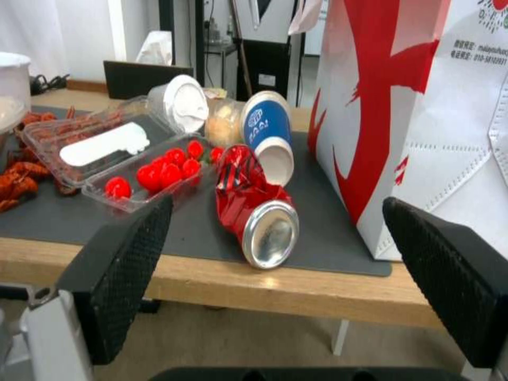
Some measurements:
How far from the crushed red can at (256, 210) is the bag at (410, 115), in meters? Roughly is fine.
0.15 meters
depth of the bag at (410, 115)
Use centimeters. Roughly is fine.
22 centimeters
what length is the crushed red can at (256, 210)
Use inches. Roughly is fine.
5 inches
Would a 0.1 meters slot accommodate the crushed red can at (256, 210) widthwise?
yes
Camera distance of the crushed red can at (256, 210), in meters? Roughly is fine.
0.23 meters
